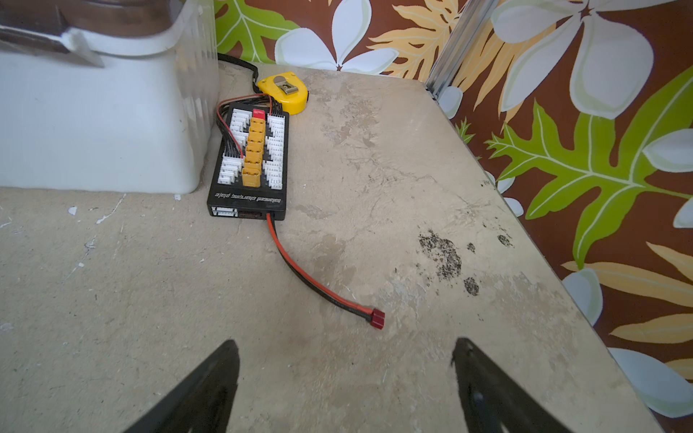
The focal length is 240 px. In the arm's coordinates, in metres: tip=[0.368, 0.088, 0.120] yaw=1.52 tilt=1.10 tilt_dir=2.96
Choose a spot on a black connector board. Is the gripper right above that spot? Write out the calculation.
Black connector board: at (234, 200)
Where the gripper would land: (306, 376)
Offset right in the picture ~ -0.078 m
Offset up in the picture ~ 0.125 m
Picture right, in the arm's axes = (cos(yaw), sin(yaw)) = (cos(1.52), sin(1.52)) = (0.051, 0.999)
Picture up, in the arm's axes = (-sin(yaw), cos(yaw)) = (-0.999, 0.051)
Move = offset right * picture right + offset up * picture up = -0.078 * (0.051, 0.999) + 0.125 * (-0.999, 0.051) = (-0.129, -0.072) m
New position = tip + move = (0.368, 0.088) + (-0.129, -0.072) = (0.239, 0.016) m
Distance to move = sqrt((-0.129)**2 + (-0.072)**2) = 0.148 m
Lined up (within 0.02 m)? 0.148 >= 0.02, so no
